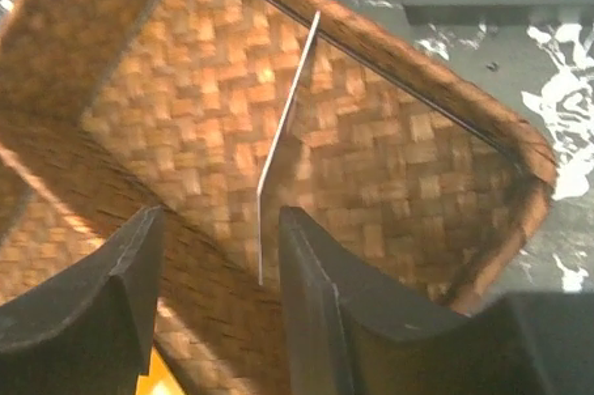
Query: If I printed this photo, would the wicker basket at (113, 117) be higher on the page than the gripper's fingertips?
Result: yes
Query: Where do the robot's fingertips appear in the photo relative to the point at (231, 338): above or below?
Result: above
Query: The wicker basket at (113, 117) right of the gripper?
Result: no
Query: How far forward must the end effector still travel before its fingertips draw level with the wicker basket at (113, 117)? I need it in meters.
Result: 0.114 metres
